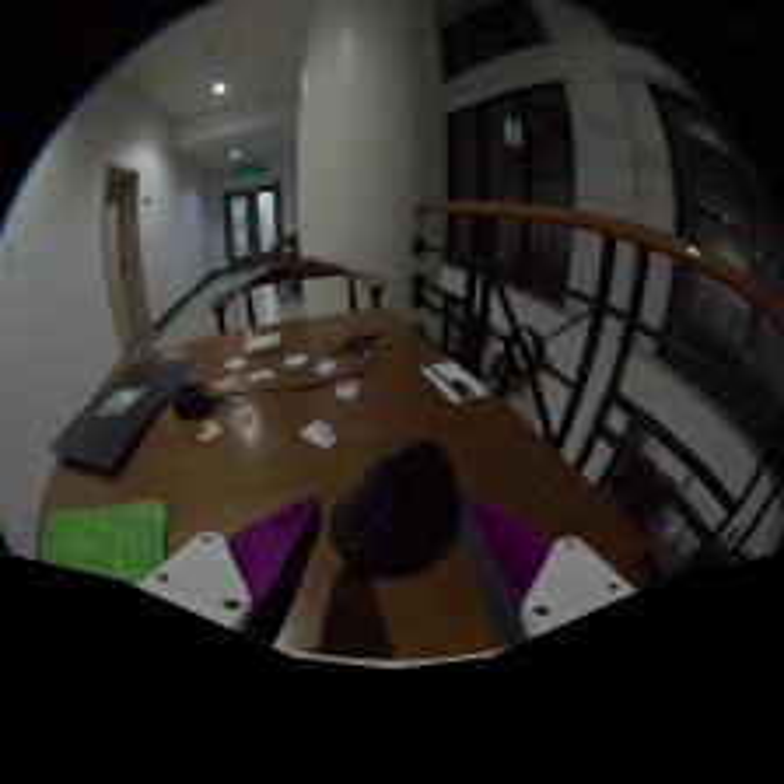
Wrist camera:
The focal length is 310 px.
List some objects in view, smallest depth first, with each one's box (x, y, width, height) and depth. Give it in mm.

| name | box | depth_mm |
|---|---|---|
| white sticker | [196, 420, 28, 21] | 330 |
| white sticker | [301, 420, 35, 28] | 334 |
| small black box | [172, 382, 42, 38] | 336 |
| white sticker | [231, 410, 28, 24] | 346 |
| white sticker | [336, 382, 24, 17] | 410 |
| white paper card | [420, 360, 70, 42] | 460 |
| wooden chair | [210, 259, 175, 73] | 1184 |

